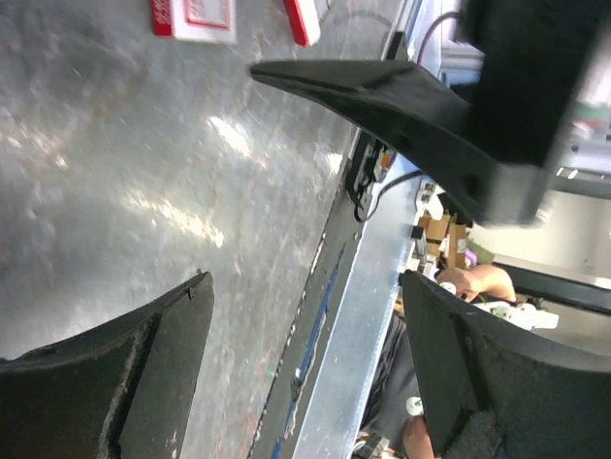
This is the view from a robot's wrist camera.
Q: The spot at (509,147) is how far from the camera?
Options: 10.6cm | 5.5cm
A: 10.6cm
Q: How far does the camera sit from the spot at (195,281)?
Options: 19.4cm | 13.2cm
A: 13.2cm
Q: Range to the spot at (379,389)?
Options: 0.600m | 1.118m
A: 1.118m
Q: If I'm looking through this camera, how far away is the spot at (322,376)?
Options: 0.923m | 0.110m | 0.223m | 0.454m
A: 0.454m
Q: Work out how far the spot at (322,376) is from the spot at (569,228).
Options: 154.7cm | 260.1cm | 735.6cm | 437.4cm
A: 437.4cm
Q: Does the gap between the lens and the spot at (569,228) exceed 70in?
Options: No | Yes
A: Yes
